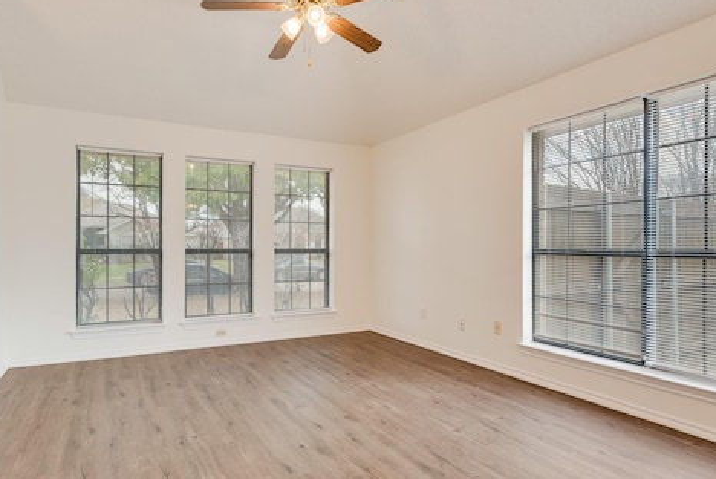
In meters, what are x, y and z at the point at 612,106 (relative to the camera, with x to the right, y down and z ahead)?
(1.94, -1.03, 3.49)

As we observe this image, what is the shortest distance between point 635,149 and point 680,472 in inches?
87.0

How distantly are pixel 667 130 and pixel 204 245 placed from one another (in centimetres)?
443

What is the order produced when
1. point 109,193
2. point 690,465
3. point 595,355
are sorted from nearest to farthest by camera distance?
1. point 690,465
2. point 595,355
3. point 109,193

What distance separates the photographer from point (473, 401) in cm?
336

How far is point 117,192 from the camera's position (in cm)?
431

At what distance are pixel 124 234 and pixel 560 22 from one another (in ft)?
14.7

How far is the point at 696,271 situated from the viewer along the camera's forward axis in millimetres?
3121

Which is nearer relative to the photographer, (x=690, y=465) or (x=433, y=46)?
(x=690, y=465)

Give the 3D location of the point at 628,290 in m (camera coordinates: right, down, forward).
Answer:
(2.05, 0.39, 3.47)

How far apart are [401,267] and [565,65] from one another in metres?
2.78

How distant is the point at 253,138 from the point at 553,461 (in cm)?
434

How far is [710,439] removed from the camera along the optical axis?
2.87 metres

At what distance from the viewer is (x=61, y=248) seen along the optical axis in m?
3.91

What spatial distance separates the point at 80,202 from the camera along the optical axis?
13.5 feet

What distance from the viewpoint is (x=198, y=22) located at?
131 inches

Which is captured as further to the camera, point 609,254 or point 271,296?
point 271,296

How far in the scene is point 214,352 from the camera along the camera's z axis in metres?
4.47

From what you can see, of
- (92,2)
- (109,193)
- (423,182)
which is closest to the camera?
(92,2)

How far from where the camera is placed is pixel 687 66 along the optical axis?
3.07 meters

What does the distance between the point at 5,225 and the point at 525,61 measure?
500 centimetres

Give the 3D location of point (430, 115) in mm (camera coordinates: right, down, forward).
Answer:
(786, -1398, 4824)

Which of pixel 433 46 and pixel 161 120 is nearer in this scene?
pixel 433 46
